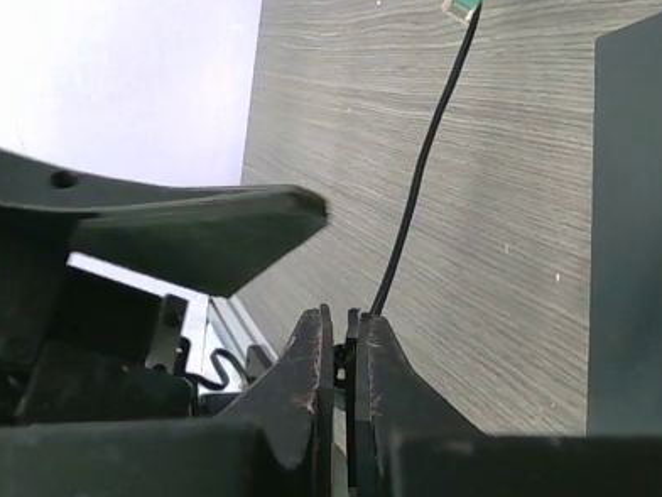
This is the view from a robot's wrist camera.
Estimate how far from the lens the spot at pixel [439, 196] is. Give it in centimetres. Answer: Looking through the camera, the spot at pixel [439, 196] is about 33.7 cm away.
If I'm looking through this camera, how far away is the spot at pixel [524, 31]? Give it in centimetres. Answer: From the lens, the spot at pixel [524, 31] is about 27.9 cm away.
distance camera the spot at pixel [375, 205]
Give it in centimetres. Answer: The z-distance from the camera to the spot at pixel [375, 205] is 40.7 cm.
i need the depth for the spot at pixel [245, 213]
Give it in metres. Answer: The camera is separated from the spot at pixel [245, 213] by 0.187 m.
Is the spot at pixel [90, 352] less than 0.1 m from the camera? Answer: No
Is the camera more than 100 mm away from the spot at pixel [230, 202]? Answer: Yes
